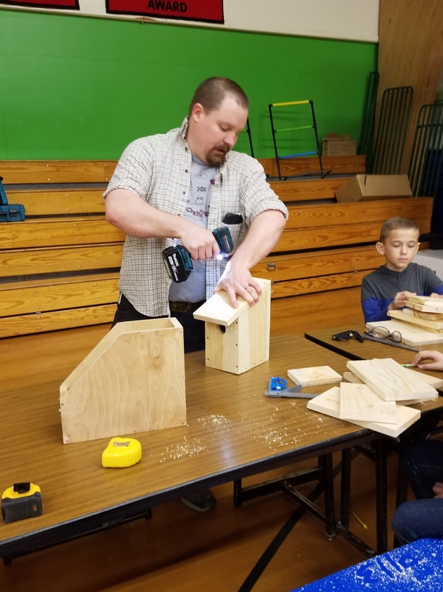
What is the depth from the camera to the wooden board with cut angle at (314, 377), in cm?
152.4
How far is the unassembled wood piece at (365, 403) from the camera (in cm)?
129.9
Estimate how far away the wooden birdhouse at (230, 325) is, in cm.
161.7
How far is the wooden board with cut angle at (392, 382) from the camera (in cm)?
144.1
